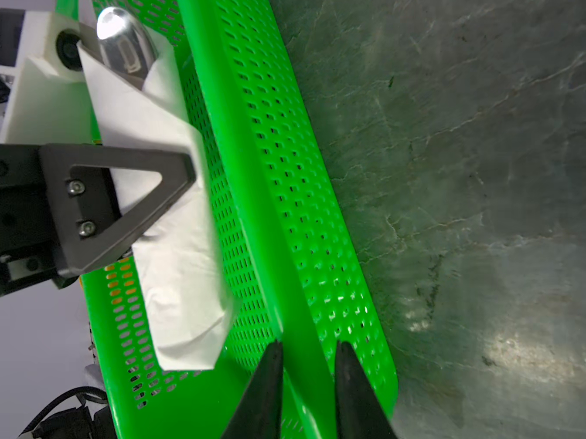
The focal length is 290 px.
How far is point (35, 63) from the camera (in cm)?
15.9
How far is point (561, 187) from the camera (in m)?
0.123
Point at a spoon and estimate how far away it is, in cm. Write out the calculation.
Position in the image: (122, 40)
Opposite edges: (96, 24), (152, 64)
Span in the image = √((152 − 96)² + (64 − 24)²) = 69 px
Actual span ≈ 3.6 cm
Distance from the camera = focal length × actual span ÷ span in the image = 290 × 3.6 ÷ 69 = 15.1 cm
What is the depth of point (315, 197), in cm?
15.8
